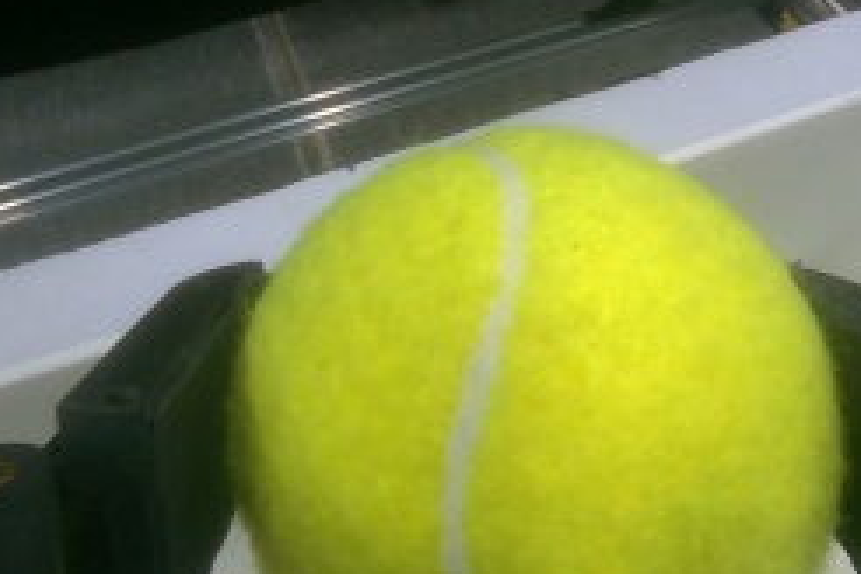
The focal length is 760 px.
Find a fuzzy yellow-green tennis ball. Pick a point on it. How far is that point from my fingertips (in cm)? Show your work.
Where the fingertips would meet: at (507, 302), depth ≈ 11.2 cm
Fuzzy yellow-green tennis ball: at (537, 460), depth ≈ 6.4 cm
Ahead = object depth - fingertip depth = 6.4 - 11.2 = -4.8 cm
Right of the fingertips ≈ -0.1 cm
Down from the fingertips ≈ 1.1 cm
Distance = √(ahead² + right² + down²) = √((-4.8)² + (-0.1)² + 1.1²) = 4.9 cm
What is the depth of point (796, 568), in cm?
7.1
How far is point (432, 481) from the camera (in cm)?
6.6
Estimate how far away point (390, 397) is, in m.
0.07
